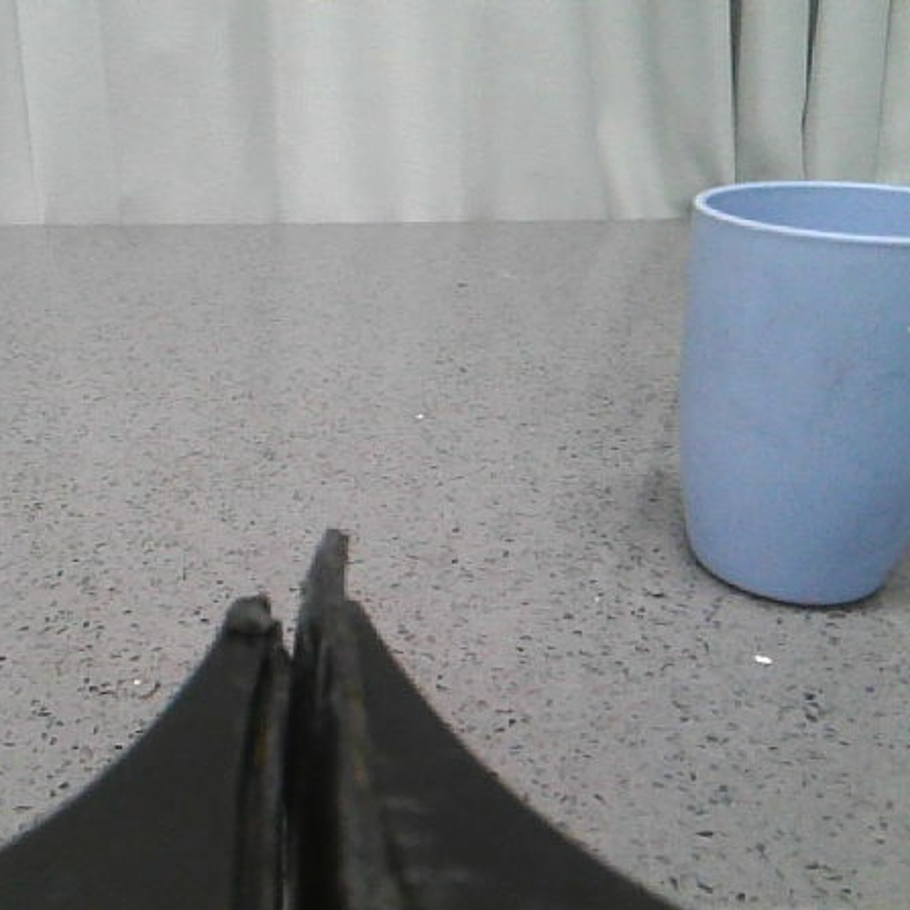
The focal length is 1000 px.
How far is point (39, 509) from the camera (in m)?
0.340
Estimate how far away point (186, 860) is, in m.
0.065
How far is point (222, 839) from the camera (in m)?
0.068
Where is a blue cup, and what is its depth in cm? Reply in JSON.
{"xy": [821, 387], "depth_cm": 24.8}
